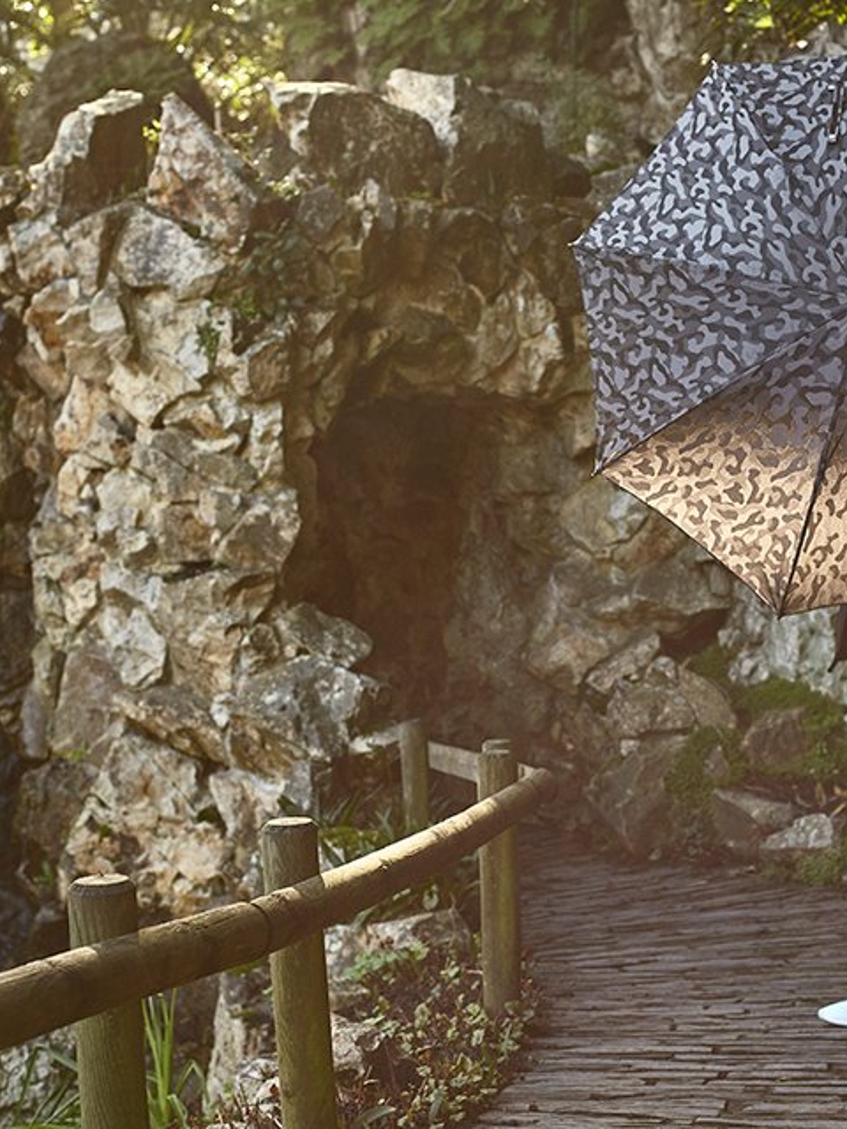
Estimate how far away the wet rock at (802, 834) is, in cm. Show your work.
Edges: (759, 846), (837, 831)
Real size ≈ 37.9 cm
Size in pixels = √((837 − 759)² + (846 − 831)²) = 79 px
Focal length ≈ 1500 px
Distance = focal length × real size / size in pixels = 1500 × 37.9 / 79 = 719.6 cm
